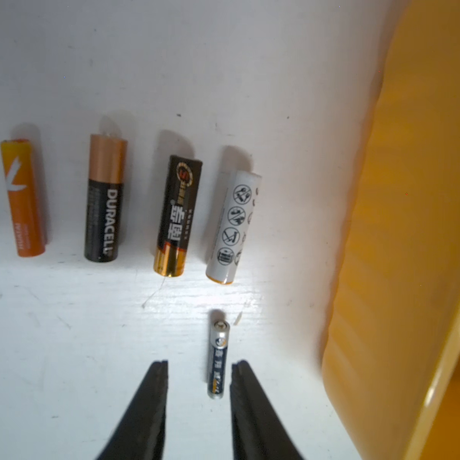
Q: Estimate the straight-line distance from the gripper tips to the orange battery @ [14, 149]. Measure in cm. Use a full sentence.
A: The separation between the fingertips and the orange battery @ [14, 149] measures 10.3cm.
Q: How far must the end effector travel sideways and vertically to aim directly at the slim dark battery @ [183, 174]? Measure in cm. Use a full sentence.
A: The gripper is lined up with the slim dark battery @ [183, 174] once it moves 0.7cm to the left and 5.9cm up.
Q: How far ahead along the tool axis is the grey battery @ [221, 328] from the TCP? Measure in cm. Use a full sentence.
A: In the pointing direction, the distance still to close between the jaws and the grey battery @ [221, 328] is 3.4cm.
